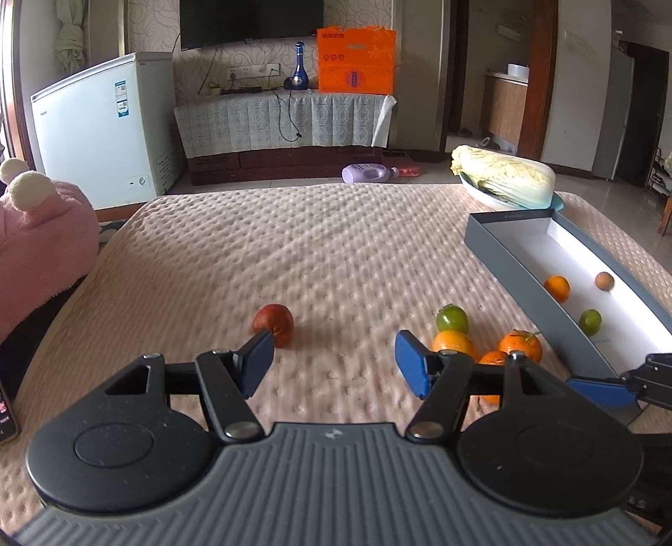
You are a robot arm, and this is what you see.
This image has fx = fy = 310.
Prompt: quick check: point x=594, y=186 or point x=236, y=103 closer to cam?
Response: point x=236, y=103

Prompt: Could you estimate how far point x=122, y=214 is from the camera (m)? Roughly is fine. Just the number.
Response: 0.4

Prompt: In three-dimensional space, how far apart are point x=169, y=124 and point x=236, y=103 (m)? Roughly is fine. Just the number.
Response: 0.5

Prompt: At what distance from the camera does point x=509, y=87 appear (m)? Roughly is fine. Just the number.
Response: 2.4

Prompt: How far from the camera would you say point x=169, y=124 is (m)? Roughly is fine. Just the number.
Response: 1.5

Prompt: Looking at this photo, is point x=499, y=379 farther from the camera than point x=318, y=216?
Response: no

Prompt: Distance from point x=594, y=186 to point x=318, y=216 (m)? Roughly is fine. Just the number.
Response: 3.1

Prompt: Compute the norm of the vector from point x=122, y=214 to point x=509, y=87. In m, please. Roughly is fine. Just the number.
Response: 3.3

